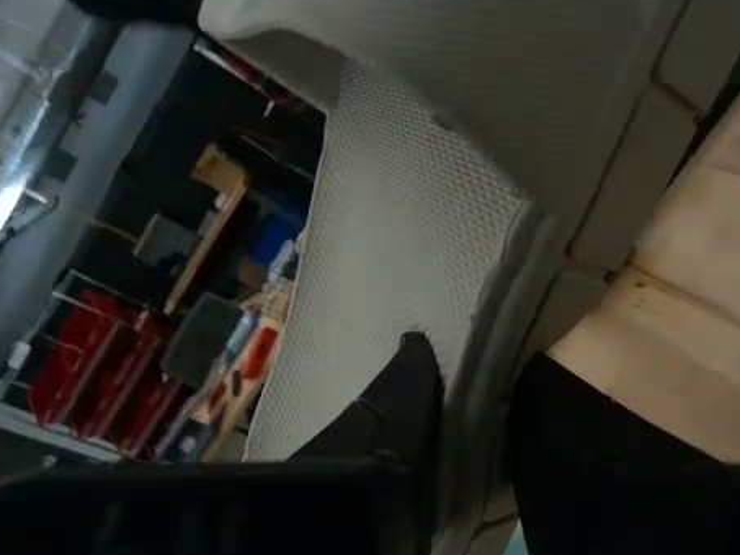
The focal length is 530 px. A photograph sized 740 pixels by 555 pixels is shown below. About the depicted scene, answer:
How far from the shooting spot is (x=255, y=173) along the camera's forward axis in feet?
15.325

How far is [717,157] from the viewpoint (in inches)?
22.19

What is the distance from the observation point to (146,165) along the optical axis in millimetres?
4727

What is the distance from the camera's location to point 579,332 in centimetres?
62.4

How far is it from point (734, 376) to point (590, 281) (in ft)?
1.498

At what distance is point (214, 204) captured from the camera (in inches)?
191.73

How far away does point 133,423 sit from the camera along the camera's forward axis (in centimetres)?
513.7

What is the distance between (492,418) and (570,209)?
0.037 meters

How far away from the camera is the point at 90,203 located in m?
4.860

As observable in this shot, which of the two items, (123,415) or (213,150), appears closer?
(213,150)

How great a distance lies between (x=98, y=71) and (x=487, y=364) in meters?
5.353

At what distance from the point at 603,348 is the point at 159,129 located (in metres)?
4.737

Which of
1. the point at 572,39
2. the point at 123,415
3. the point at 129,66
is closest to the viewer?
the point at 572,39

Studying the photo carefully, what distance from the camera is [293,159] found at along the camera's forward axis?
471.9 cm

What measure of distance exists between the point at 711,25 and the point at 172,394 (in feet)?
17.958

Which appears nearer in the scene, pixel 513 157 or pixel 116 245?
pixel 513 157

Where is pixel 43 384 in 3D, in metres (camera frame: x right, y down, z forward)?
(-2.908, 0.960, 5.012)

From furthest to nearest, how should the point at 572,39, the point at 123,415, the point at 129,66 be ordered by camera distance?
the point at 123,415 > the point at 129,66 > the point at 572,39

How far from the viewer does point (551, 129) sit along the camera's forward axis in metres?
0.075

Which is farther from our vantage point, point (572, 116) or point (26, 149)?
point (26, 149)

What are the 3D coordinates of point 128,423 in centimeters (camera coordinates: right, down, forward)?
(-222.9, 136.1, 513.2)

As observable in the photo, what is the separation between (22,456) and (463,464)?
5906 millimetres

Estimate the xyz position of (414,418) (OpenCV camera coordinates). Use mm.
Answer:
(6, 19, 71)
